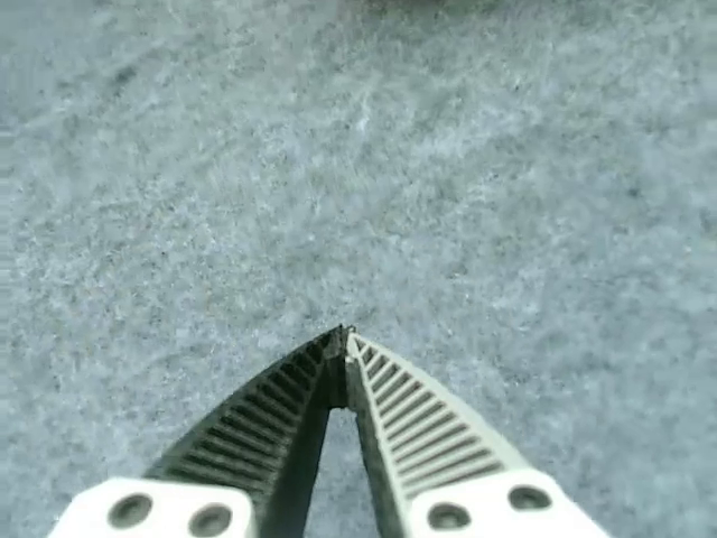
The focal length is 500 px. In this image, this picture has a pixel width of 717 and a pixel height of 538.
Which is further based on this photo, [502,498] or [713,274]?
[713,274]

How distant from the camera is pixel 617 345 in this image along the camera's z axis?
0.128 m

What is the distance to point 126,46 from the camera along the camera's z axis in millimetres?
176

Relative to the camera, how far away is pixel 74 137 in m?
0.175

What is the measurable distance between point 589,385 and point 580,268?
30 millimetres

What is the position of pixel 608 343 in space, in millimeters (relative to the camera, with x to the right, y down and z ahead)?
(63, 19, 128)

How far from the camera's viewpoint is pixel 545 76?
5.56 inches

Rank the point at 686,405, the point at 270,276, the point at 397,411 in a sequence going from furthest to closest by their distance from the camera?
1. the point at 270,276
2. the point at 686,405
3. the point at 397,411

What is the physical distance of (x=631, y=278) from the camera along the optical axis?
12.9 cm

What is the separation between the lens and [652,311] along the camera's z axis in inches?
5.00

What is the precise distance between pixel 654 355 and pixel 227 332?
0.116 meters

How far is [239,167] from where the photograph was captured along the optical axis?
0.159 meters

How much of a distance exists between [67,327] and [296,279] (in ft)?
0.260

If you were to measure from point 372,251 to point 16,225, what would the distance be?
0.126 meters

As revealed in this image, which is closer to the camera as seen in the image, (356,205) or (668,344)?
(668,344)

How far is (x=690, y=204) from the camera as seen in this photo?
0.421 ft

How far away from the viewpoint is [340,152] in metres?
0.152

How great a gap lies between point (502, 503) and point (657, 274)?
8.4 centimetres

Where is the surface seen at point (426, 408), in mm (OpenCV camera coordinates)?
(13, 27, 99)

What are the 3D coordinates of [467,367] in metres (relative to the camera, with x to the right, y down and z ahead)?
(0.029, 0.026, 0.135)

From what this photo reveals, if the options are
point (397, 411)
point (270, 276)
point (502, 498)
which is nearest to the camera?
point (502, 498)

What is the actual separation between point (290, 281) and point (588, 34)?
0.109 metres

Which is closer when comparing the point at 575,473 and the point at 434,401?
the point at 434,401
